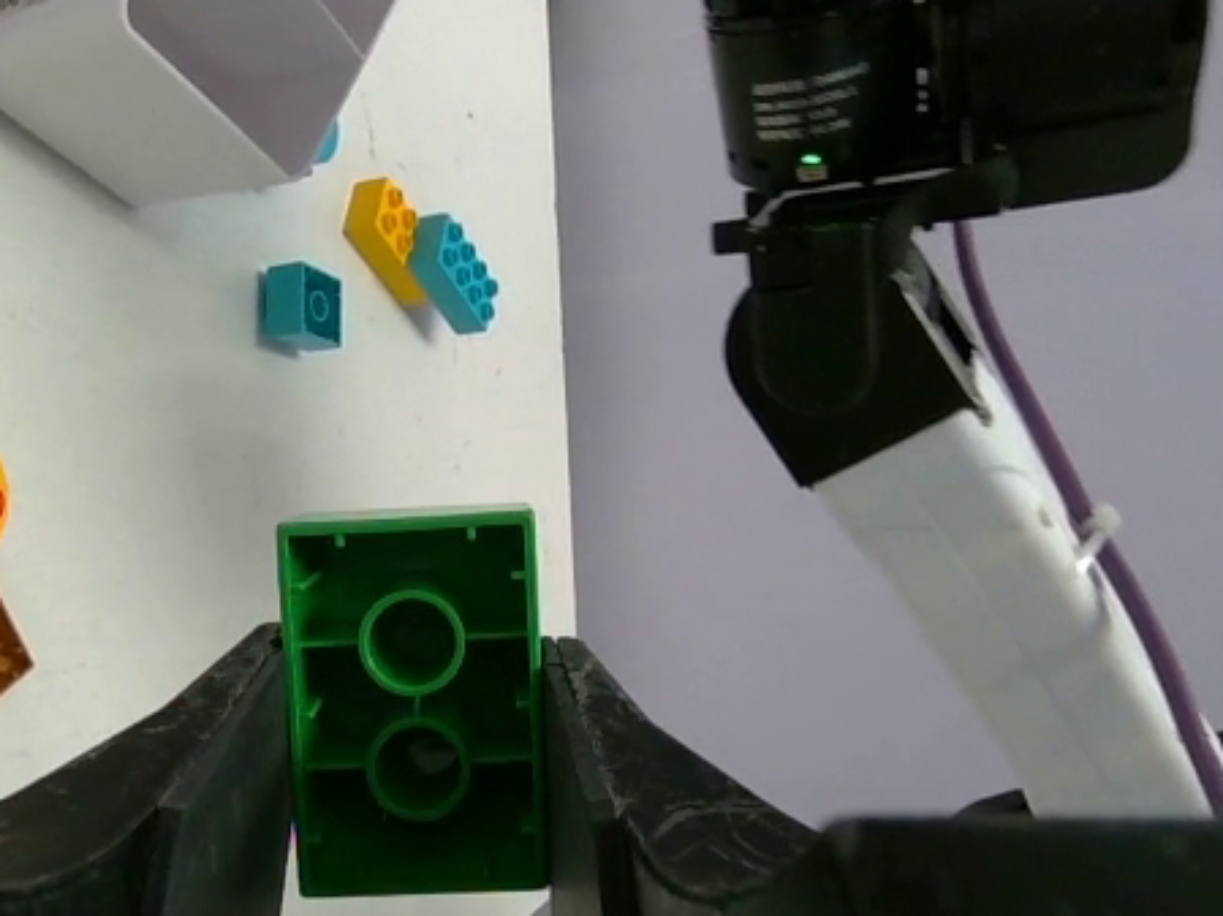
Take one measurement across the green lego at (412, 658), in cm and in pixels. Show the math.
True size ≈ 4.8 cm
Opposite edges: (405, 515), (424, 892)
Size in the image = √((424 - 405)² + (892 - 515)²) = 377 px
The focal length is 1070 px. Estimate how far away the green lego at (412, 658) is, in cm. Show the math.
Depth = focal length × true size / size in the image = 1070 × 4.8 / 377 = 13.6 cm
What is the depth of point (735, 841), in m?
0.077
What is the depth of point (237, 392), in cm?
45.1
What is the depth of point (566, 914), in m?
0.118
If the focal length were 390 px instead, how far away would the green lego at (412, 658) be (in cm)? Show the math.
Depth = focal length × true size / size in the image = 390 × 4.8 / 377 = 5.0 cm
